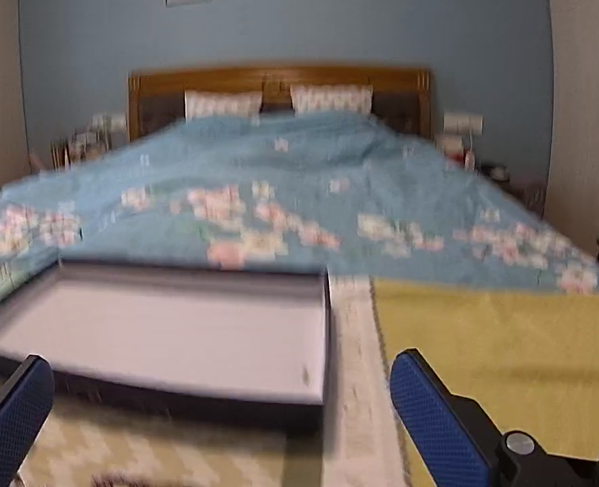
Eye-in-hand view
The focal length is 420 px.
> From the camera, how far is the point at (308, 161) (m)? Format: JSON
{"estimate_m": 1.624}
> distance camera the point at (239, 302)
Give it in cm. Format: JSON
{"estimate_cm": 39.8}
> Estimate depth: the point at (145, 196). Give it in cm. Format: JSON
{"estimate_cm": 96.6}
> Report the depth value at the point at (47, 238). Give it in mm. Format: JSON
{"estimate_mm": 839}
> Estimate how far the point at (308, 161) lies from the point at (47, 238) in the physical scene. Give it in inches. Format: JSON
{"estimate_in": 41.3}
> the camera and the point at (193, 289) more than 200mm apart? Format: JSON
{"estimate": true}
